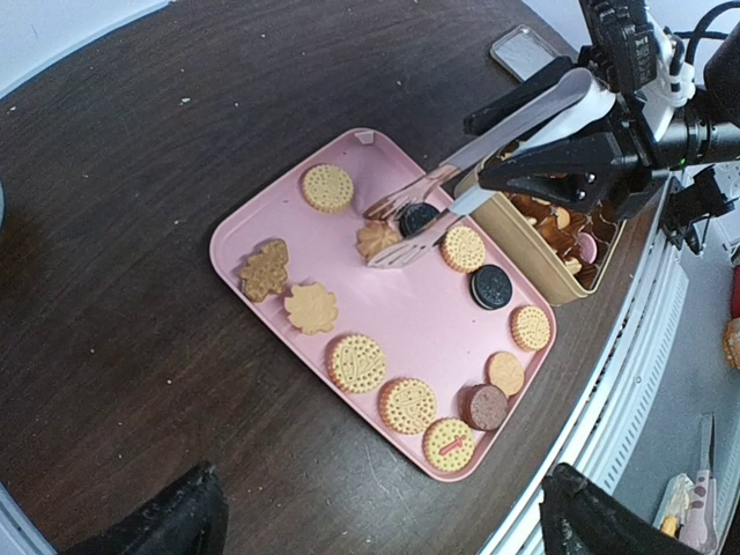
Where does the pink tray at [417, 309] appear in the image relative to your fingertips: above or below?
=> above
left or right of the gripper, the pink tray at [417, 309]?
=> right
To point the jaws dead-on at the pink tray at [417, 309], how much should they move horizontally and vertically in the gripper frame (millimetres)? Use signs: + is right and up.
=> [31, -75]
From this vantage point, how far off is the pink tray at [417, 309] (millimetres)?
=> 352
